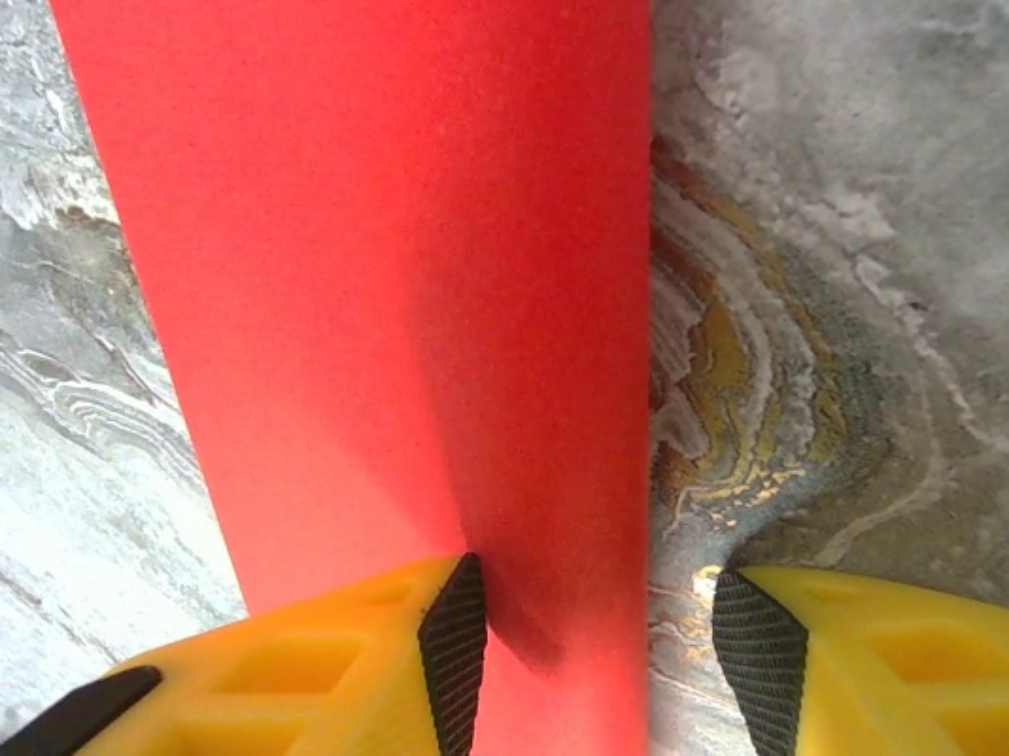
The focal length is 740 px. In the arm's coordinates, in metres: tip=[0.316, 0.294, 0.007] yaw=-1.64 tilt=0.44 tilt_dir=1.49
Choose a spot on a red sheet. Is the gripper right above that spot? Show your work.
Red sheet: pixel (359, 67)
Where the gripper would land: (615, 582)
Offset right in the image ≈ -0.026 m
Offset up in the image ≈ 0.062 m
Image right, in the arm's axes = (cos(yaw), sin(yaw)) = (cos(-1.64), sin(-1.64)) = (-0.069, -0.998)
Image up, in the arm's axes = (-sin(yaw), cos(yaw)) = (0.998, -0.069)
Move = offset right × image right + offset up × image up = -0.026 × (-0.069, -0.998) + 0.062 × (0.998, -0.069) = (0.064, 0.022) m
New position = tip + move = (0.316, 0.294) + (0.064, 0.022) = (0.380, 0.316) m
Distance to move = √(0.064² + 0.022²) = 0.068 m
Lined up (within 0.02 m)? 0.068 ≥ 0.02, so no
